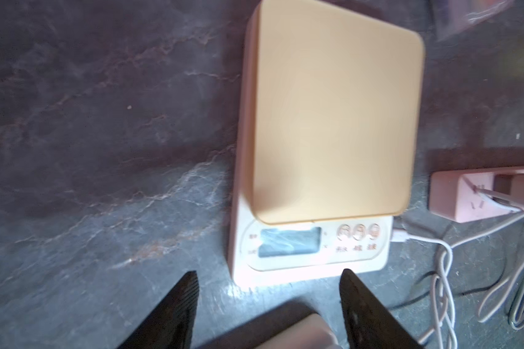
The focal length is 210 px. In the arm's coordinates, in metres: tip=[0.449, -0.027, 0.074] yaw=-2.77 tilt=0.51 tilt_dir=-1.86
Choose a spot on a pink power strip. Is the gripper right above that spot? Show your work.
Pink power strip: at (456, 203)
Going straight down, the gripper lands at: (247, 241)
Gap right in the image: about 0.198 m
Gap up in the image: about 0.008 m
Image right, in the arm's axes = (cos(yaw), sin(yaw)) = (cos(-2.77), sin(-2.77)) = (-0.932, -0.363)
Image up, in the arm's axes = (-sin(yaw), cos(yaw)) = (0.363, -0.932)
Move = gap right * image right + gap up * image up = 0.198 * (-0.932, -0.363) + 0.008 * (0.363, -0.932) = (-0.182, -0.079) m
New position = tip + move = (0.449, -0.027) + (-0.182, -0.079) = (0.267, -0.106) m
Distance to move = sqrt((-0.182)^2 + (-0.079)^2) = 0.198 m
Lined up (within 0.02 m)? 0.198 >= 0.02, so no
